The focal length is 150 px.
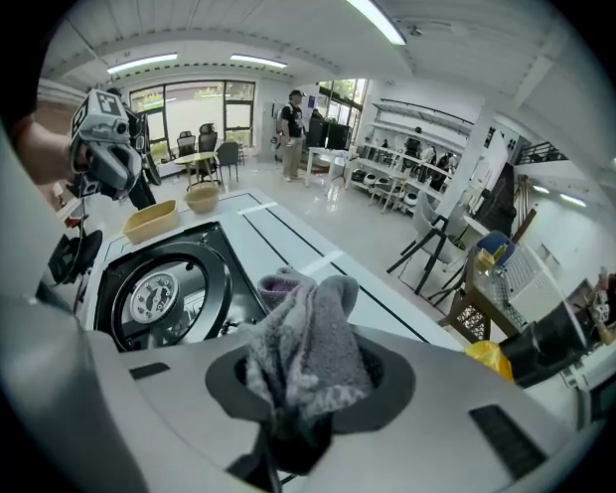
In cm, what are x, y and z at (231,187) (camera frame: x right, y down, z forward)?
(-152.2, -116.8, 268.7)

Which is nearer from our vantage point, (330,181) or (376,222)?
(376,222)

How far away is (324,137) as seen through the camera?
241.2cm

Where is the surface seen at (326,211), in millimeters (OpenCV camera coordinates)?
(285, -550, 2298)

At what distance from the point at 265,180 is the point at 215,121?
293.1 centimetres

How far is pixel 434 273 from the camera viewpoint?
1.474m

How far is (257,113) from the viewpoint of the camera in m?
3.629

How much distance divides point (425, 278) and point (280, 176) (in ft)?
11.351

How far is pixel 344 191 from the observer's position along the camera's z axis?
10.281 ft

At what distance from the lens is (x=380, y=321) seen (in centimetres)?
21.7

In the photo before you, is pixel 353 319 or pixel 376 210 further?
pixel 376 210

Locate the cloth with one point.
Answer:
[306,338]

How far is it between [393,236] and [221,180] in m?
3.382

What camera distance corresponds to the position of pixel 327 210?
7.659 ft

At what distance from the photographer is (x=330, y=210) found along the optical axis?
7.698 ft

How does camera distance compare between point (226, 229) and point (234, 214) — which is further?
point (234, 214)

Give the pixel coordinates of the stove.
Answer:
(161,290)

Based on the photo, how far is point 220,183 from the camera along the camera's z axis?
2736 mm

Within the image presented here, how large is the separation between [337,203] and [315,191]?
0.599 metres
